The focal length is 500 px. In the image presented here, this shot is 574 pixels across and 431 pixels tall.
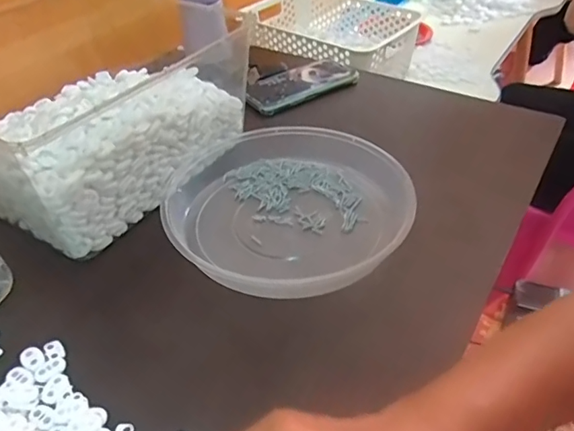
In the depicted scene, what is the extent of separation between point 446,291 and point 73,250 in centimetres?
33.5

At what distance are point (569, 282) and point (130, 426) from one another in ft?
3.164

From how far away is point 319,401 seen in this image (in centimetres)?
35.6

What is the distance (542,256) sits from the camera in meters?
1.019

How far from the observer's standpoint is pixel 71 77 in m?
0.754

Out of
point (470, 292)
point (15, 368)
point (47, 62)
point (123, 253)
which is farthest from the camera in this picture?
point (47, 62)

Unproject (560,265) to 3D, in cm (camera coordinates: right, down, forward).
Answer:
(55.6, 10.2, 100.9)

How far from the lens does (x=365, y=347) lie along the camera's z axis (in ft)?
1.267

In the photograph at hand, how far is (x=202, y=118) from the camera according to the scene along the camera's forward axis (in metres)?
0.532

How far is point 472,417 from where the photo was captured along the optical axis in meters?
0.269

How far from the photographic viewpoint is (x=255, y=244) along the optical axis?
0.474 m

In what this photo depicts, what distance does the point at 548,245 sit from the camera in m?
1.004

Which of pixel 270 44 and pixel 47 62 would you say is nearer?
pixel 47 62

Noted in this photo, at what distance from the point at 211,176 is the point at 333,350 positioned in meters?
0.311

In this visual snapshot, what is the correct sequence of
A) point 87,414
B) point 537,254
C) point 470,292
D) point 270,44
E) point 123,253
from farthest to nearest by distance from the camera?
point 537,254, point 270,44, point 123,253, point 470,292, point 87,414

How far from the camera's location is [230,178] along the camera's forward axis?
55.5cm

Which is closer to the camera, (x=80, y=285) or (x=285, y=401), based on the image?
(x=285, y=401)

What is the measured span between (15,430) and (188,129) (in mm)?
304

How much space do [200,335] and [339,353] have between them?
0.361ft

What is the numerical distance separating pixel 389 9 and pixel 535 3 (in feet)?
1.712

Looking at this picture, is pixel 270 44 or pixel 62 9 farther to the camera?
pixel 270 44

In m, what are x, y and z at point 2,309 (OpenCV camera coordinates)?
(-0.243, 0.080, 0.425)

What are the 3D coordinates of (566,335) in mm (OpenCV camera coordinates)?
(175, 75, 311)
